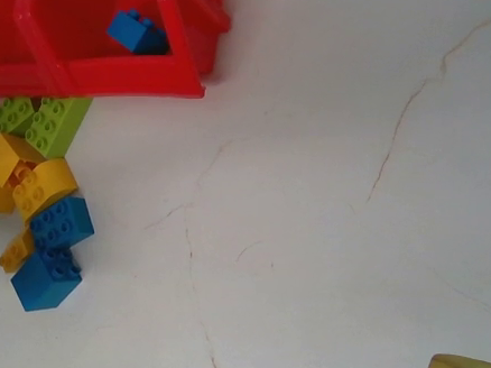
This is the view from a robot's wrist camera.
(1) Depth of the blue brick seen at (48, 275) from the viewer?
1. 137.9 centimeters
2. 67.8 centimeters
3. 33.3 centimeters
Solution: 3
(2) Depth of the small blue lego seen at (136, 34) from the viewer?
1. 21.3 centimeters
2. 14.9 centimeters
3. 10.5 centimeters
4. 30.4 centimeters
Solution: 4
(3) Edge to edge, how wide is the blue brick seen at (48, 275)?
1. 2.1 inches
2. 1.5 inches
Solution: 1
